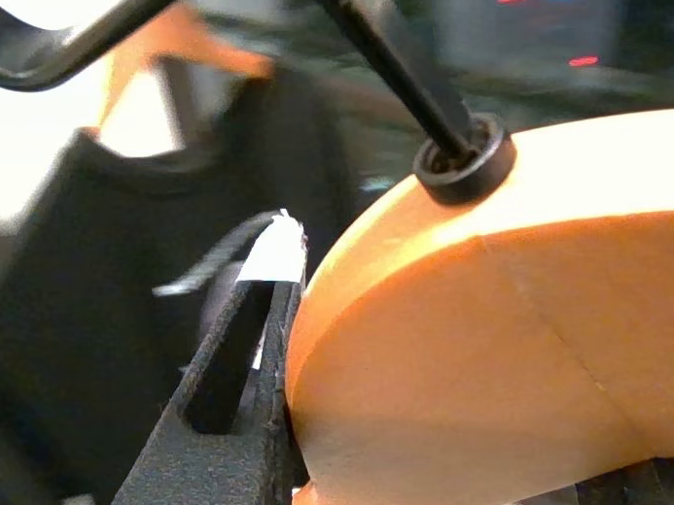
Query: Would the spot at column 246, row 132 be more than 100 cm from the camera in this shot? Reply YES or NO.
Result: NO.
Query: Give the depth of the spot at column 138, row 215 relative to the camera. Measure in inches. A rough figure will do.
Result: Maybe 19 in.
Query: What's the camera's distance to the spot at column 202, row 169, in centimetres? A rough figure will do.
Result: I'd say 53 cm.
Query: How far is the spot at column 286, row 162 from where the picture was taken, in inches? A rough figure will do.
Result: Estimated at 24 in.
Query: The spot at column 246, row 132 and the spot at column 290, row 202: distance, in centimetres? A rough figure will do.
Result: 8 cm
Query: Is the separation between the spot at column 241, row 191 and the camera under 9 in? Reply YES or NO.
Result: NO.
